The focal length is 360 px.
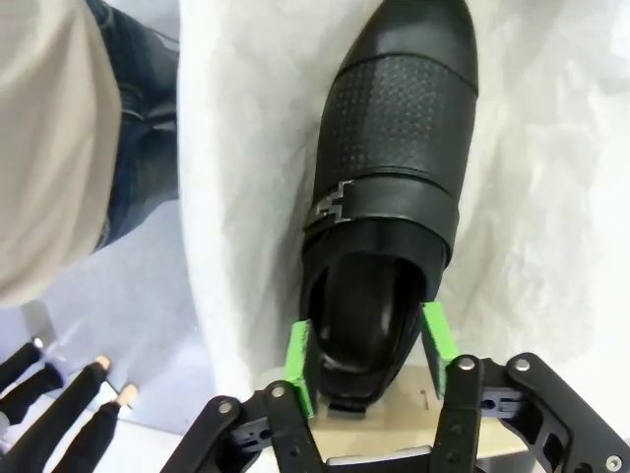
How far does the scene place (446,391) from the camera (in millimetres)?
94

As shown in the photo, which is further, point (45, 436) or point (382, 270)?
point (45, 436)

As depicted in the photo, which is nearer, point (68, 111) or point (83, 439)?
point (68, 111)

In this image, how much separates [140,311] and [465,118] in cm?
156.3

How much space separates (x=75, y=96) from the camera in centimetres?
24.5

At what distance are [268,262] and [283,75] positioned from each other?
92mm

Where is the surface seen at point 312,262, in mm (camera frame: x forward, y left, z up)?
(168, 2, -9)

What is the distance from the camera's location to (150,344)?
4.861 ft

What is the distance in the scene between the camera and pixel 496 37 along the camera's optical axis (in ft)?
0.66

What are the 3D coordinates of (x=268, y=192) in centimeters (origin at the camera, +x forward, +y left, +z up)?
(16.8, 2.3, 2.4)

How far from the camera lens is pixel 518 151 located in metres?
0.22

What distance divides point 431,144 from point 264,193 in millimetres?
83

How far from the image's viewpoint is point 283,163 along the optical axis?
174mm

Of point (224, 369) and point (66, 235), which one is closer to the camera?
point (224, 369)

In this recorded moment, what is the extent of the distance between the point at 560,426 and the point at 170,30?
53.41 inches

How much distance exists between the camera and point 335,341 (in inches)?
6.95

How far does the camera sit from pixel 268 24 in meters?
0.14

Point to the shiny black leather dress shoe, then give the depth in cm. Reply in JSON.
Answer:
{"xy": [394, 127], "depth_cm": 16.0}
